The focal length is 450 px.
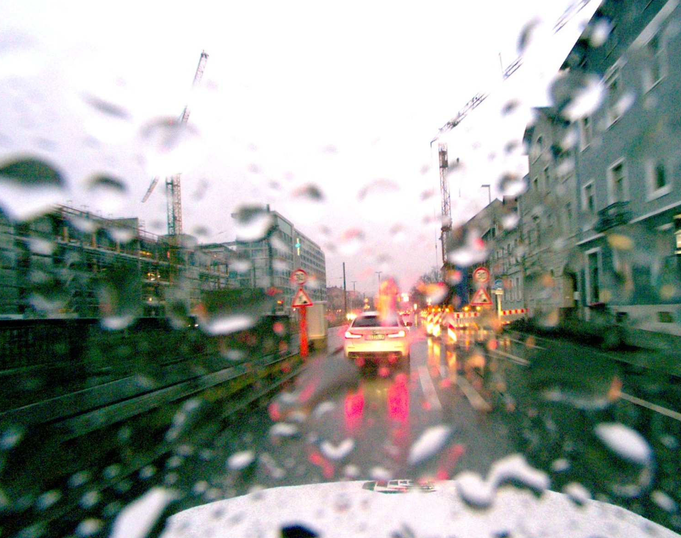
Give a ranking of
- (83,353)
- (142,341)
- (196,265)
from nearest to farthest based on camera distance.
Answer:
1. (83,353)
2. (142,341)
3. (196,265)

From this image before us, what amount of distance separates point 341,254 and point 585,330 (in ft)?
33.0

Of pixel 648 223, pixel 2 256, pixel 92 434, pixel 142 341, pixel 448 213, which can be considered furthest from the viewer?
pixel 2 256

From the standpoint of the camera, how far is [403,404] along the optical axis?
10.7m

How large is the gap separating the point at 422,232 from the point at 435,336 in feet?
12.9

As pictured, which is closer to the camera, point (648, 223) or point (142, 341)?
point (142, 341)

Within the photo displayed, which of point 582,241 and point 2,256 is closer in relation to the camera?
point 582,241

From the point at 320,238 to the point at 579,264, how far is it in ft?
56.0

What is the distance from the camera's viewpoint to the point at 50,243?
206 ft

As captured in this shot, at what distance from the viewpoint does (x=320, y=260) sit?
16332 millimetres

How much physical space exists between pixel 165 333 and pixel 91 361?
137cm

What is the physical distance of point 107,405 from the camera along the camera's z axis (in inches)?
186

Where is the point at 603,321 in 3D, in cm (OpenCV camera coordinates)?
(1319, 257, 2071)

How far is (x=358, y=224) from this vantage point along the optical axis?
16193mm

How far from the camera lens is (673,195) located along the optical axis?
1580 centimetres

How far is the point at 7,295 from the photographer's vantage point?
55.8m

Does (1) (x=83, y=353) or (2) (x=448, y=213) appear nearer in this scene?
(1) (x=83, y=353)

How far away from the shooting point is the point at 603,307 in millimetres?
20738

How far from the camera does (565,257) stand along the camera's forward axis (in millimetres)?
27160

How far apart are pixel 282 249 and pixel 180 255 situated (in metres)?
21.7

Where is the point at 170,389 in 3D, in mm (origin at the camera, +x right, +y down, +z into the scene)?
(-2162, 1561, 5958)

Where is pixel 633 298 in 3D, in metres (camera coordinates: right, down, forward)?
(13.29, 1.28, 18.68)

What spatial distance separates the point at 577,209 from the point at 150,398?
26299mm
